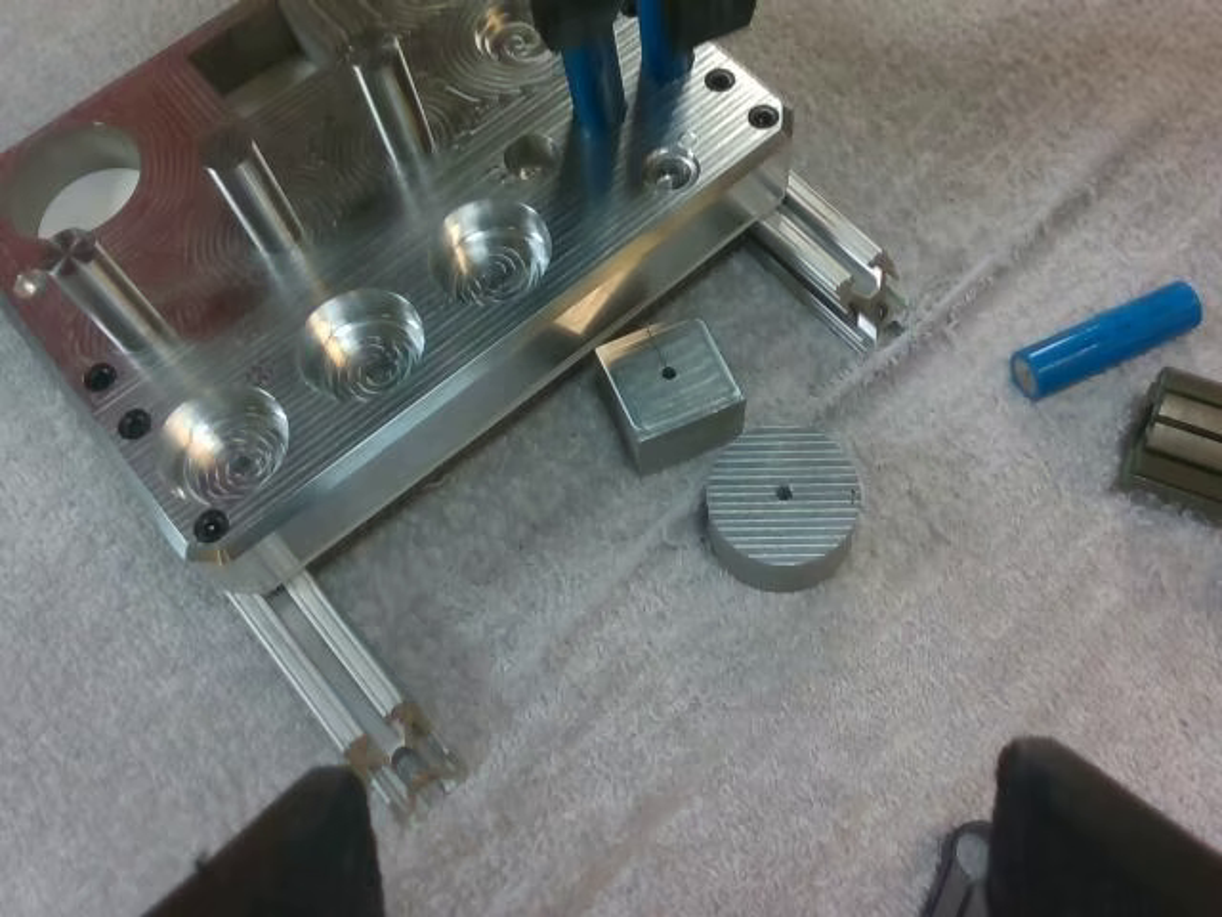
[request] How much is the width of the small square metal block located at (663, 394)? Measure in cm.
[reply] Approx. 4.2 cm.
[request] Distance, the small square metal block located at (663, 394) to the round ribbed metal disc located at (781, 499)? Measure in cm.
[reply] Approx. 5.4 cm.
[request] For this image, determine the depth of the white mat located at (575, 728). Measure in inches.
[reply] Approx. 14.8 in.
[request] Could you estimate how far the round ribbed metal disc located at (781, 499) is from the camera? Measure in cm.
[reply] Approx. 37.4 cm.
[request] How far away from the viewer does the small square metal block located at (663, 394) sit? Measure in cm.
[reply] Approx. 39.0 cm.
